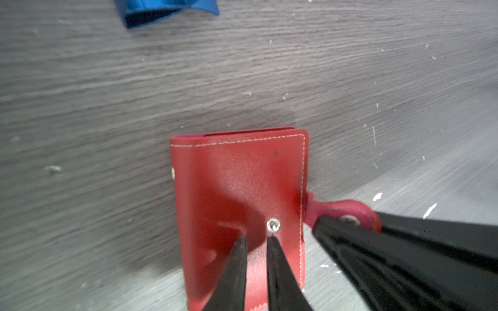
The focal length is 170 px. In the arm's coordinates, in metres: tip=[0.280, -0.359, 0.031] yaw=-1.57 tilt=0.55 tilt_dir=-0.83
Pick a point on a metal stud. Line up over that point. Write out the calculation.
Metal stud: pixel (273, 225)
Going straight down, the gripper lands at: (251, 250)
Error right in the image ≈ 0.012 m
Error up in the image ≈ 0.012 m
Image right, in the arm's axes = (cos(yaw), sin(yaw)) = (cos(-1.57), sin(-1.57)) = (0.001, -1.000)
Image up, in the arm's axes = (-sin(yaw), cos(yaw)) = (1.000, 0.001)
Move = error right × image right + error up × image up = 0.012 × (0.001, -1.000) + 0.012 × (1.000, 0.001) = (0.012, -0.012) m
Target = tip + move = (0.280, -0.359) + (0.012, -0.012) = (0.292, -0.371) m
Length of the move = √(0.012² + (-0.012)²) = 0.017 m
Already lined up (within 0.02 m)? 0.017 < 0.02, so yes
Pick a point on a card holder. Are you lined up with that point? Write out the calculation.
Card holder: pixel (236, 182)
Going straight down, the gripper lands at: (251, 250)
Error right in the image ≈ -0.009 m
Error up in the image ≈ 0.037 m
Image right, in the arm's axes = (cos(yaw), sin(yaw)) = (cos(-1.57), sin(-1.57)) = (0.001, -1.000)
Image up, in the arm's axes = (-sin(yaw), cos(yaw)) = (1.000, 0.001)
Move = error right × image right + error up × image up = -0.009 × (0.001, -1.000) + 0.037 × (1.000, 0.001) = (0.037, 0.009) m
Target = tip + move = (0.280, -0.359) + (0.037, 0.009) = (0.317, -0.350) m
Length of the move = √(0.037² + 0.009²) = 0.038 m
Lined up (within 0.02 m)? 0.038 ≥ 0.02, so no
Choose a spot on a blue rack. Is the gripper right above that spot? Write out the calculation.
Blue rack: pixel (167, 11)
Going straight down, the gripper lands at: (251, 250)
Error right in the image ≈ -0.036 m
Error up in the image ≈ 0.109 m
Image right, in the arm's axes = (cos(yaw), sin(yaw)) = (cos(-1.57), sin(-1.57)) = (0.001, -1.000)
Image up, in the arm's axes = (-sin(yaw), cos(yaw)) = (1.000, 0.001)
Move = error right × image right + error up × image up = -0.036 × (0.001, -1.000) + 0.109 × (1.000, 0.001) = (0.109, 0.036) m
Target = tip + move = (0.280, -0.359) + (0.109, 0.036) = (0.389, -0.323) m
Length of the move = √(0.109² + 0.036²) = 0.115 m
Lined up (within 0.02 m)? 0.115 ≥ 0.02, so no
